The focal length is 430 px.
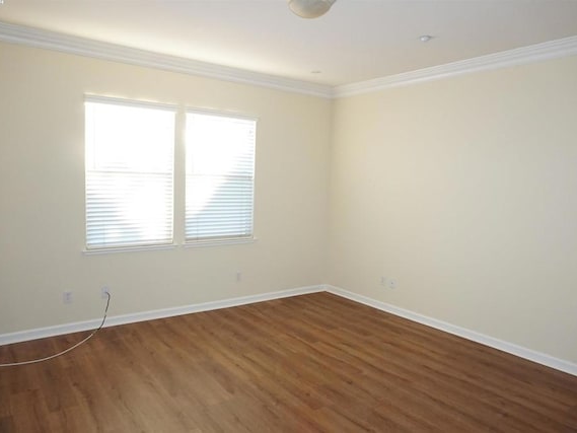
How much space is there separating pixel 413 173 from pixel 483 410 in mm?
2610

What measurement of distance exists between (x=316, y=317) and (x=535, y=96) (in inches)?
121

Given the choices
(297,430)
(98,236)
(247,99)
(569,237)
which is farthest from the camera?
(247,99)

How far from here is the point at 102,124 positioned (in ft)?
13.9

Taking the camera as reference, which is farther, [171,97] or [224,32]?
[171,97]

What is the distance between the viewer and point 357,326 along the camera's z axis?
4.63 metres

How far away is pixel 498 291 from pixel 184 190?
337 centimetres

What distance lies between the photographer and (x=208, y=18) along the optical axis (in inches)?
131

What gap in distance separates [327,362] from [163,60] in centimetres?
338

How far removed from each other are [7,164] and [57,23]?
127 cm

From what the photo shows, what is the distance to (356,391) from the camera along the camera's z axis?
319cm

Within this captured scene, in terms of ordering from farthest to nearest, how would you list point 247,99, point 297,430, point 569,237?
point 247,99 → point 569,237 → point 297,430

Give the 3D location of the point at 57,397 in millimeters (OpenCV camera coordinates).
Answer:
(-1593, 1246, 3035)

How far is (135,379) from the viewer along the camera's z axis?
3.31m

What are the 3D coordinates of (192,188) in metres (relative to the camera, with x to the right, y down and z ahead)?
(-1.07, -0.32, 4.85)

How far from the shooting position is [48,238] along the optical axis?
4051mm

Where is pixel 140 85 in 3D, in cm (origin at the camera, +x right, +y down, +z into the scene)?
(-149, -132, 441)

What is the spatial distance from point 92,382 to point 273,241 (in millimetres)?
2740

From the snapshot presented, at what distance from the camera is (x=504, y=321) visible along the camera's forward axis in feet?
13.1

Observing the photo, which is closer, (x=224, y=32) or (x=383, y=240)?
(x=224, y=32)

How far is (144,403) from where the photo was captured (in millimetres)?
2982

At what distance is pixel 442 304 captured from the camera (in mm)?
4544

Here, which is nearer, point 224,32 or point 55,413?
point 55,413
